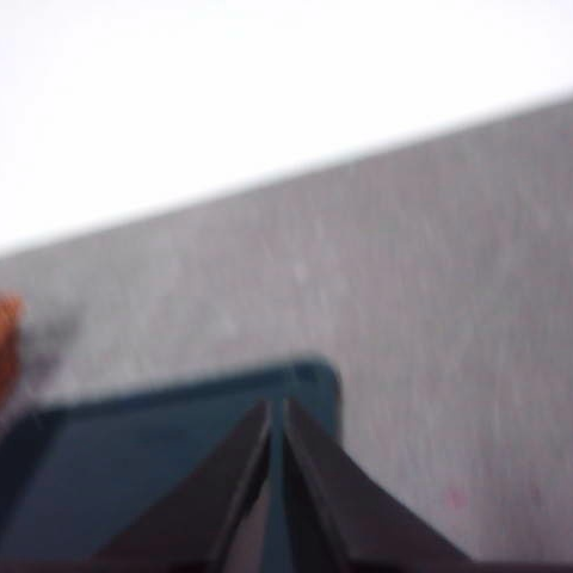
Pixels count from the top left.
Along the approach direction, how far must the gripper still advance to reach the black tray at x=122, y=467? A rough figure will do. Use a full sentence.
The approach-axis offset between the TCP and the black tray at x=122, y=467 is 18 cm.
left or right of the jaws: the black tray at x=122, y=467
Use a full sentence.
In this image, the black tray at x=122, y=467 sits on the gripper's left.
